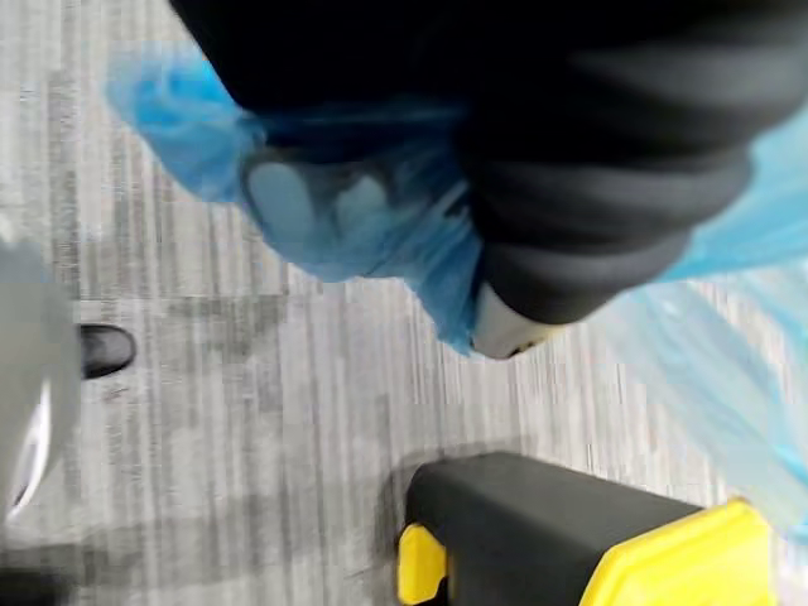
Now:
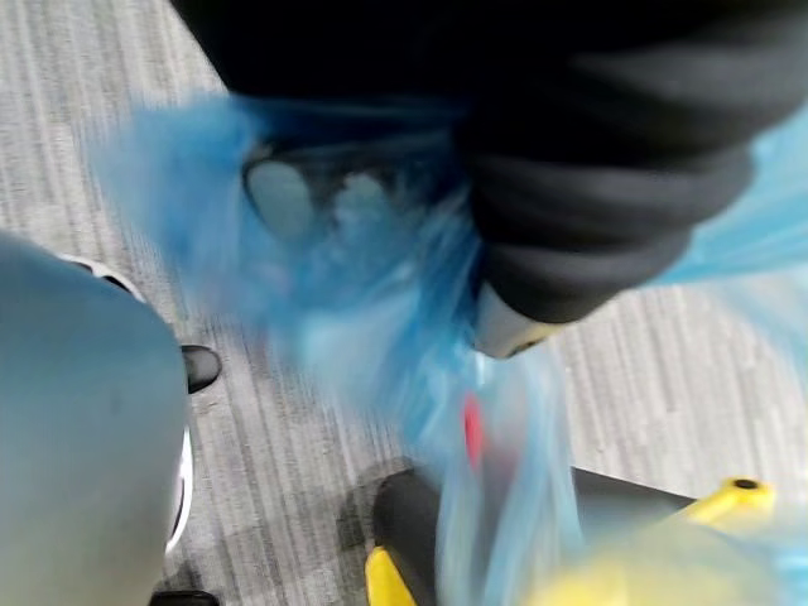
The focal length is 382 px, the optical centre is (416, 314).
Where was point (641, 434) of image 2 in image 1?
[628, 457]
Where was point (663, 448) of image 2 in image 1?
[643, 472]
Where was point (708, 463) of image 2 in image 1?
[675, 492]
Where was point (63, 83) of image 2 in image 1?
hidden
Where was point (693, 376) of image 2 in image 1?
[673, 414]
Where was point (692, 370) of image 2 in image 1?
[673, 409]
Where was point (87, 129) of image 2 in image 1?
hidden
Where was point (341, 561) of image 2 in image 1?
[388, 526]
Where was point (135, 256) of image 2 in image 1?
hidden
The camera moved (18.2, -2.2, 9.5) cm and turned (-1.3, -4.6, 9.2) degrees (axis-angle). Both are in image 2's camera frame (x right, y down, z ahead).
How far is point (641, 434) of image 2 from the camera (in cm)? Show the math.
In image 1: (628, 457)
Lens distortion: small
Without the rotation = (628, 457) rotated by (1.3, 4.6, -9.2) degrees = (689, 415)
Disparity in x = 689 - 641 = 48 px
Pixels from centre = 689 - 416 = 273 px
Depth = (focal length * move right - pixels from centre * move ahead) / disparity = (382 * 18.2 - 273 * 9.5) / 48 = (6952.4 - 2593.5) / 48 = 4358.9 / 48 = 90.8 cm
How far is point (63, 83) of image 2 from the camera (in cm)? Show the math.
In image 1: hidden, so can't triangulate
Depth ≈ 50.8 cm
